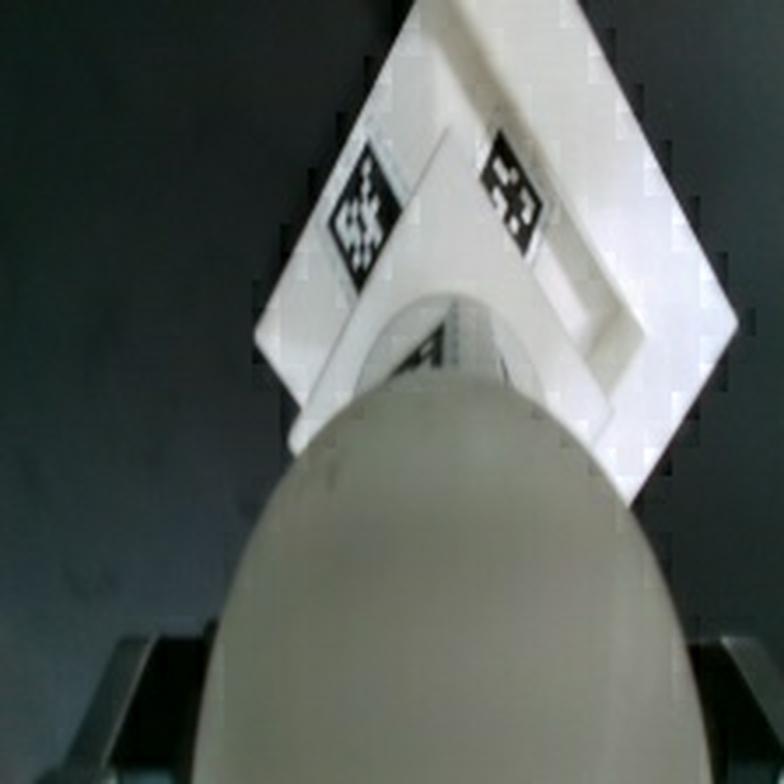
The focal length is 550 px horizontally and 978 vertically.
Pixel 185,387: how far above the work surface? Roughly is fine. 0 cm
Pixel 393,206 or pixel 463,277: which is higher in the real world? pixel 463,277
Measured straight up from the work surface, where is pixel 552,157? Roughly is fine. 3 cm
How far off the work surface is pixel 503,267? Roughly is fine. 6 cm
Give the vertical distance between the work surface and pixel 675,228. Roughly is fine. 3 cm
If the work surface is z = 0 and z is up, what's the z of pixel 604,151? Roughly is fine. 3 cm
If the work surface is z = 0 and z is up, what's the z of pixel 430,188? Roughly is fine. 6 cm
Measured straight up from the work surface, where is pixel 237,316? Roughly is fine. 0 cm
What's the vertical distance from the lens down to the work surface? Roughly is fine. 19 cm
